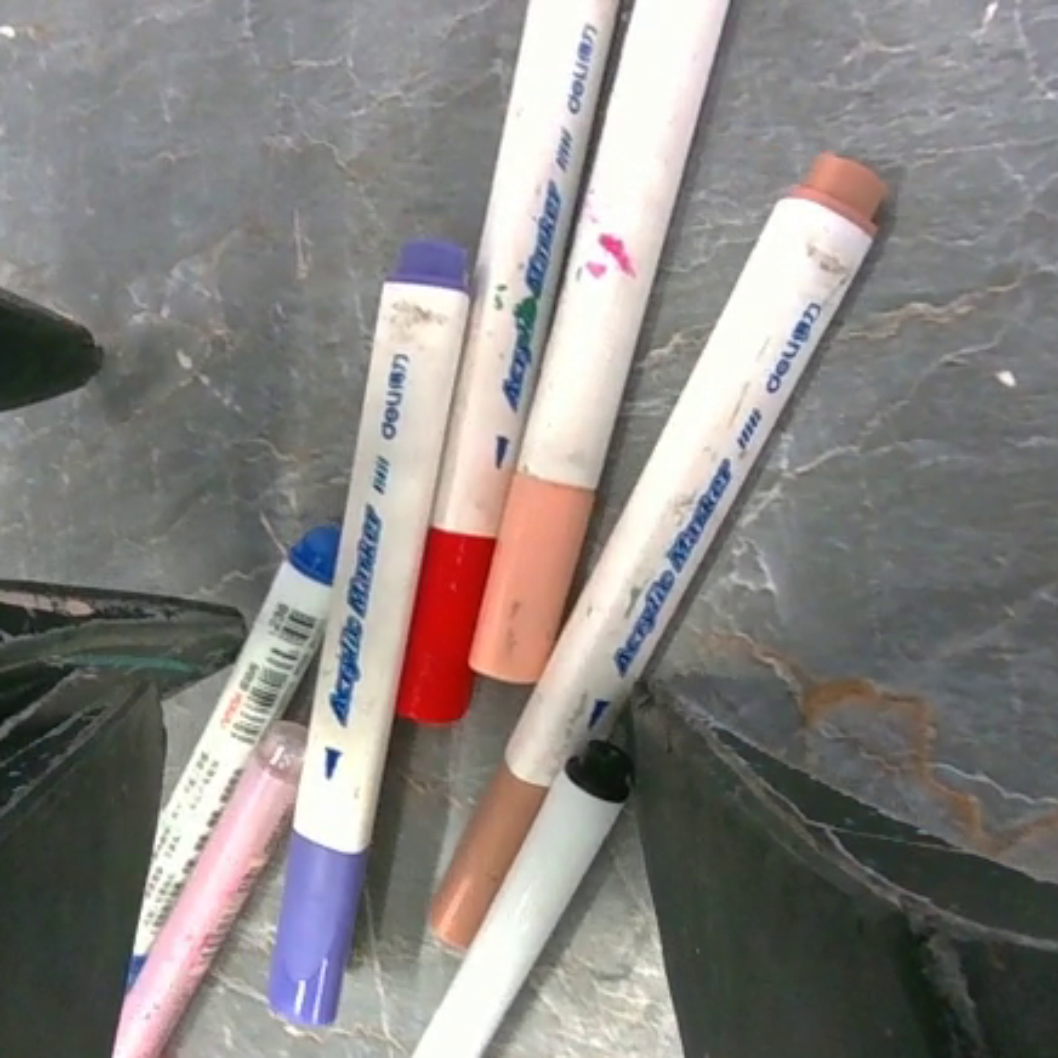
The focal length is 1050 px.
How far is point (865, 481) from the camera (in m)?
0.137
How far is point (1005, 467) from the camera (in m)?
0.128
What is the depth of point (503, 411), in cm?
15.8
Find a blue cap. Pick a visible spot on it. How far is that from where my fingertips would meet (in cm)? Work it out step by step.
Where the fingertips would meet: at (396, 704), depth: about 15.0 cm
Blue cap: at (323, 872), depth: about 16.9 cm
Ahead = object depth - fingertip depth = 16.9 - 15.0 = 1.9 cm
Right of the fingertips: about -1.2 cm
Down from the fingertips: about 2.9 cm
Distance = sqrt(ahead^2 + right^2 + down^2) = sqrt(1.9^2 + (-1.2)^2 + 2.9^2) = 3.7 cm
